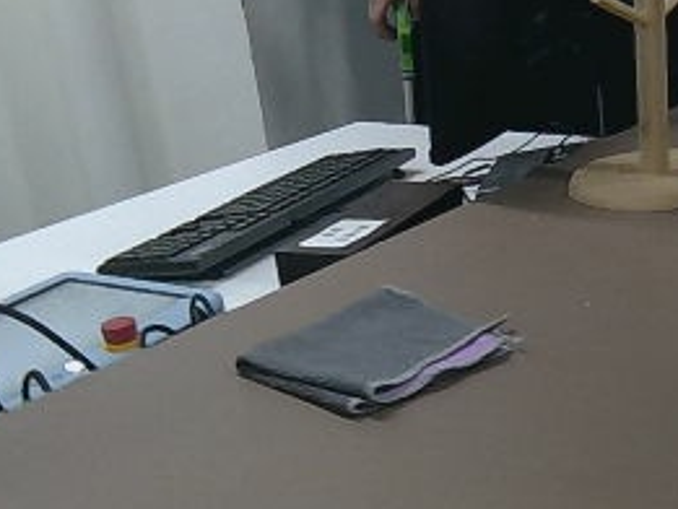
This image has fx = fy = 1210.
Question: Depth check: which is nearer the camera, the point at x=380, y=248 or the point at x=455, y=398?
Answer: the point at x=455, y=398

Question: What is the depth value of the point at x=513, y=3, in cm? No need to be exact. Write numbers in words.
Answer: one hundred seventeen centimetres

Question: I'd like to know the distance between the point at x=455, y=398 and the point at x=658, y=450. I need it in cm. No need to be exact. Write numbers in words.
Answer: thirteen centimetres

